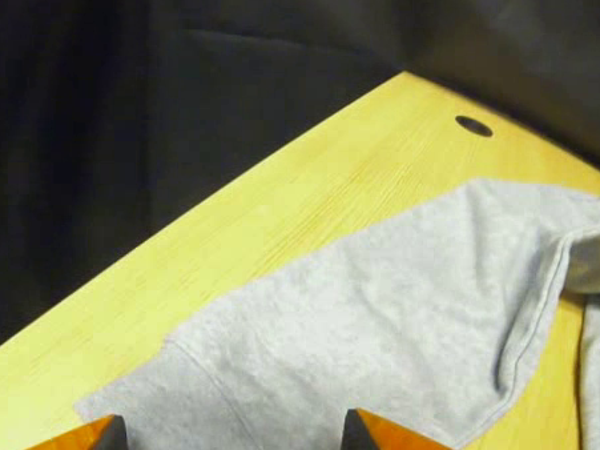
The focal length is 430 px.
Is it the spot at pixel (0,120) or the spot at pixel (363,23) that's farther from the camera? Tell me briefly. The spot at pixel (363,23), by depth.
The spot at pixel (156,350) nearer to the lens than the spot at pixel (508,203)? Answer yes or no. Yes.
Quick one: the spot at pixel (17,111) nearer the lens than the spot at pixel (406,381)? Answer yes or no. No.
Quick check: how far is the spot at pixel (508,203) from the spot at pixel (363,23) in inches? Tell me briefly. Looks like 15.5 inches.
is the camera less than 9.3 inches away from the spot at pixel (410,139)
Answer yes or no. No.
